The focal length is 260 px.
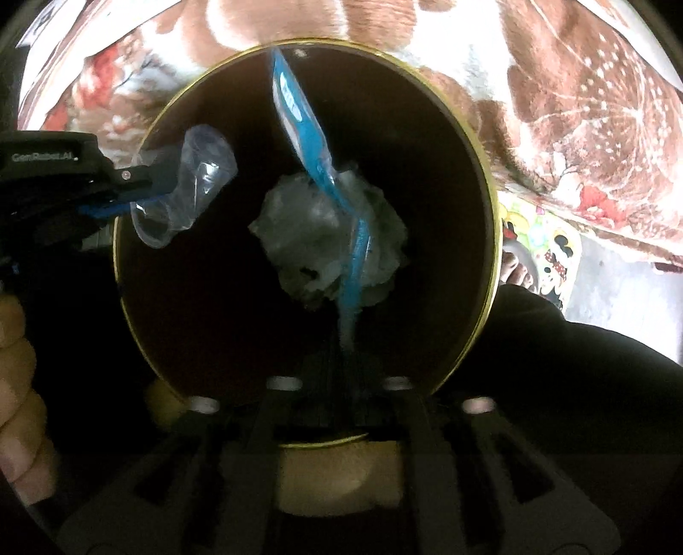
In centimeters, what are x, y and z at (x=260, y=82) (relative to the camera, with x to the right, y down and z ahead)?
(-5.4, -13.0, 14.2)

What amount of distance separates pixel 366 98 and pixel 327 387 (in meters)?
0.162

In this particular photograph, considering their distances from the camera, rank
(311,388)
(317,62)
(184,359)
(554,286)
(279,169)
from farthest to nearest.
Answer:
(554,286)
(279,169)
(184,359)
(317,62)
(311,388)

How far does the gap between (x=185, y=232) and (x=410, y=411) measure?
236 millimetres

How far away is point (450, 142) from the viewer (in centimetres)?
11.1

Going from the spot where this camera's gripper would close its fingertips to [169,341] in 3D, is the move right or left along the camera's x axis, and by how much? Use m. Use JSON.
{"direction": "left", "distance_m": 0.131}

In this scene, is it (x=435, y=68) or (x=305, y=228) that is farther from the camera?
(x=305, y=228)

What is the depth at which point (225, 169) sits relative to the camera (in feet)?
0.461

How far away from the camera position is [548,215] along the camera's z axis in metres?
0.312

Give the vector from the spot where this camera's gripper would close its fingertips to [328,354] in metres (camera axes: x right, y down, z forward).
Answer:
(-0.005, -0.004, -0.030)

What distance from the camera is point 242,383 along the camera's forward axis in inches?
7.27

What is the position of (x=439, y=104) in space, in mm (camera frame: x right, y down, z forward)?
(48, -79, 101)

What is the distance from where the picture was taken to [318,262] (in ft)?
1.070

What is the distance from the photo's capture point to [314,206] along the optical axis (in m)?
0.259

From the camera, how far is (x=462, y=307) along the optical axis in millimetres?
120

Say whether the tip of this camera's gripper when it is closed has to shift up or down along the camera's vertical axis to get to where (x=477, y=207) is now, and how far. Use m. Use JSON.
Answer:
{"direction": "up", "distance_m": 0.066}

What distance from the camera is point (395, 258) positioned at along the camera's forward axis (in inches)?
10.62

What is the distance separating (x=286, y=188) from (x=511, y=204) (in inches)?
12.71

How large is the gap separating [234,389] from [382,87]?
22.7 cm

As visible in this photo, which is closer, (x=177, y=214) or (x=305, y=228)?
(x=177, y=214)

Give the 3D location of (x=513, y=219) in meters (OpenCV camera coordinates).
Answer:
(0.263, -0.077, 0.326)

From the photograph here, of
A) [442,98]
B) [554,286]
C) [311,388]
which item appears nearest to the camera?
[311,388]

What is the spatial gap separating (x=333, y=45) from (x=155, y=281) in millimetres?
210

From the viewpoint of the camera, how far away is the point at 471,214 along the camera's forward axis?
0.389 ft

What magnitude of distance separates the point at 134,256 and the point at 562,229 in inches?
21.48

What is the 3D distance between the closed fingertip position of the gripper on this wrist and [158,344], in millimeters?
138

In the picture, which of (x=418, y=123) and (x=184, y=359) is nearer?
(x=418, y=123)
